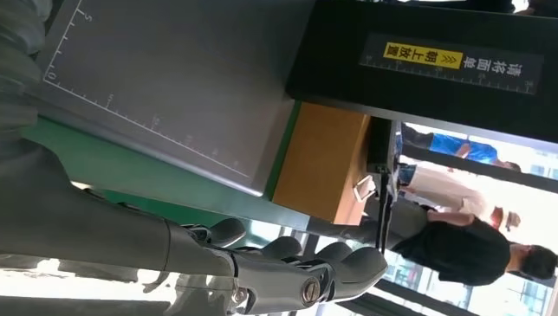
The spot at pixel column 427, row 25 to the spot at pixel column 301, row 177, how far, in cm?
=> Around 29.5 centimetres.
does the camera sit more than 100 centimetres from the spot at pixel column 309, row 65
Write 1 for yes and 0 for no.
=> 0
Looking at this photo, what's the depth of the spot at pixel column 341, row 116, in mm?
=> Somewhere near 595 millimetres.
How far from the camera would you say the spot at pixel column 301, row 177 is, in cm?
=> Looks like 61.7 centimetres.
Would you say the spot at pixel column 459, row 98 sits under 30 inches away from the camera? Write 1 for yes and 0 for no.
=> 1
